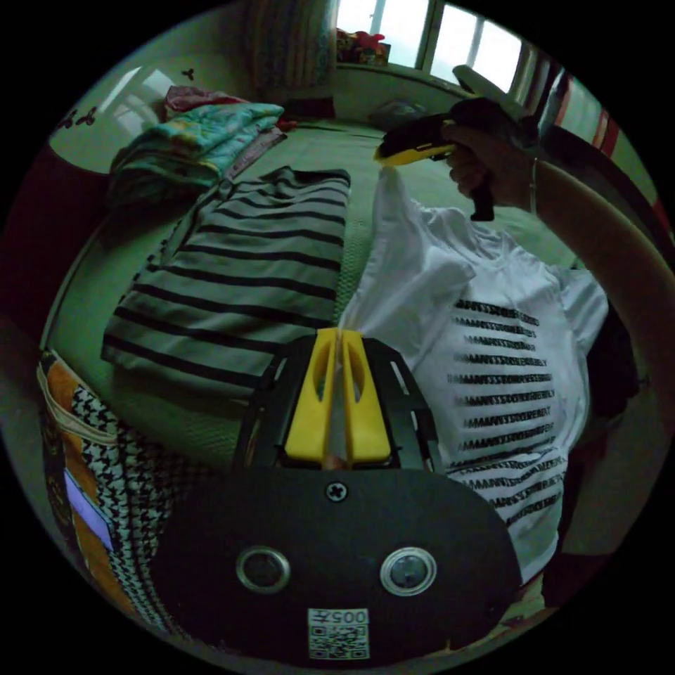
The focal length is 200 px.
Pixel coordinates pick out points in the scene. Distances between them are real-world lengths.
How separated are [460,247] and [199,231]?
380mm

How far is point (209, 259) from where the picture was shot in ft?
0.600

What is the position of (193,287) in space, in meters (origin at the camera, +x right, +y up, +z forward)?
(-0.156, 0.060, 0.172)

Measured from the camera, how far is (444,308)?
0.222 m

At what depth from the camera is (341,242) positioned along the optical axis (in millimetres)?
212

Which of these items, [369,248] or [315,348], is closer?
[315,348]

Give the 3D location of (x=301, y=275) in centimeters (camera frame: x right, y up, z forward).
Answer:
(-3.9, 6.9, 19.2)

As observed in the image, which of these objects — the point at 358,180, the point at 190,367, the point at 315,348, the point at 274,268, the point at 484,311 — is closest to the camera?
the point at 315,348

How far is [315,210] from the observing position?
210mm

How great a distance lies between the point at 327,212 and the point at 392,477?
0.259 meters

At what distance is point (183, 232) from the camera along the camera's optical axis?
0.189 meters

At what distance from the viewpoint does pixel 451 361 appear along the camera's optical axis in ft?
0.665

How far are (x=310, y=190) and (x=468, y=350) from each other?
30.6cm

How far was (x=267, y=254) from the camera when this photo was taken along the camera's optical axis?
0.637 feet

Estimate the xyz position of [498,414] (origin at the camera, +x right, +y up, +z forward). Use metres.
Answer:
(0.194, -0.087, 0.185)

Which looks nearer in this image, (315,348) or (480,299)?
(315,348)

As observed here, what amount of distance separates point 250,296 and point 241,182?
250 mm

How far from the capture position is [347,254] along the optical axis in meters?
0.228

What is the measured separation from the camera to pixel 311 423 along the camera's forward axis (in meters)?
0.071

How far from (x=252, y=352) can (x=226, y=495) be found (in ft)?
0.465

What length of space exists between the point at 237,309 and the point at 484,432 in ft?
0.985

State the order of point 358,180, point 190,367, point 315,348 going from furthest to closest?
point 358,180 > point 190,367 > point 315,348

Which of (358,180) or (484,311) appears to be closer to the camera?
(484,311)
